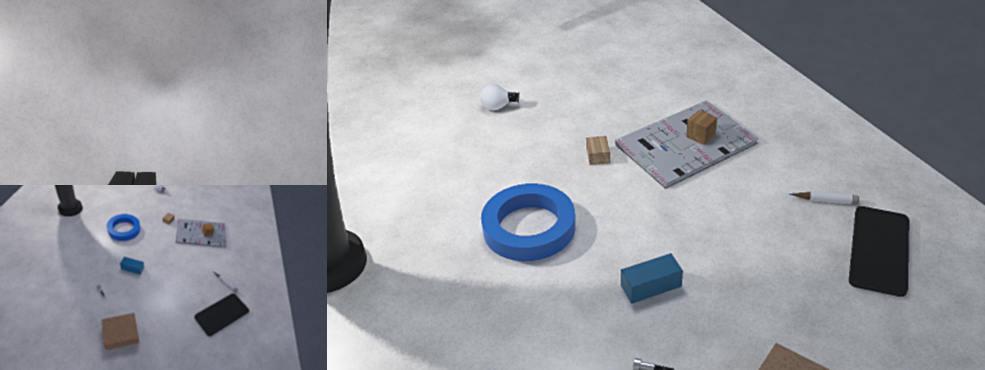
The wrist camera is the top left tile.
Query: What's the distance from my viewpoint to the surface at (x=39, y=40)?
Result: roughly 0.269 m
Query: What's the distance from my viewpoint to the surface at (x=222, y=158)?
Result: roughly 0.281 m
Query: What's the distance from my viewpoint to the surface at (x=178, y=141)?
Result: roughly 0.280 m
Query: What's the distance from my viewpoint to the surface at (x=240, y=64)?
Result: roughly 0.263 m
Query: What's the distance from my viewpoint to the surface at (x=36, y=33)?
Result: roughly 0.268 m
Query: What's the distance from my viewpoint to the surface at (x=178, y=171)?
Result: roughly 0.285 m
